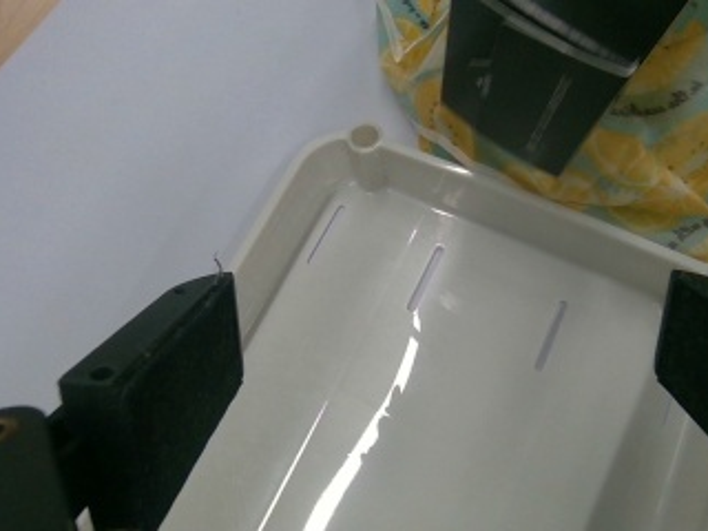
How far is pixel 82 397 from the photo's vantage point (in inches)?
2.51

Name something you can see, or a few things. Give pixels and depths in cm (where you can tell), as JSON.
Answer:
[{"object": "tray", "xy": [459, 200], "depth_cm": 22.7}, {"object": "black box", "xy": [545, 76]}]

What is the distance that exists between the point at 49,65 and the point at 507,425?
34.2 cm

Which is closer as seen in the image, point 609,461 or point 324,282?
point 609,461

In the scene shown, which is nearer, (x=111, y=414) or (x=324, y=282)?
(x=111, y=414)

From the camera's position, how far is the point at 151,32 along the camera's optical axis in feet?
1.03

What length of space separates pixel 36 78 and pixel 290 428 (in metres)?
0.27

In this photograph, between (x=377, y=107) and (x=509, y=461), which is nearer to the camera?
(x=509, y=461)

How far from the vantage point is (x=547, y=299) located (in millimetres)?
218

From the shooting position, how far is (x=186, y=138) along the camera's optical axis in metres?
0.28

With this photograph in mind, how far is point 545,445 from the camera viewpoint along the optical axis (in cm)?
19.9

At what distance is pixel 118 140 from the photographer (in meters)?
0.29

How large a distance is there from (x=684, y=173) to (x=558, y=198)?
55mm

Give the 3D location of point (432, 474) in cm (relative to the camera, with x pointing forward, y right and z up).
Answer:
(20.4, 3.4, -9.0)

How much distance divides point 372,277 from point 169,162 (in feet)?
0.45

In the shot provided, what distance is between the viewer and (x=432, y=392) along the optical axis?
0.21 metres

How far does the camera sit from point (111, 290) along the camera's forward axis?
0.850ft

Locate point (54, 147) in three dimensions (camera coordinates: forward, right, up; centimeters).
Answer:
(29.6, -17.4, 6.9)
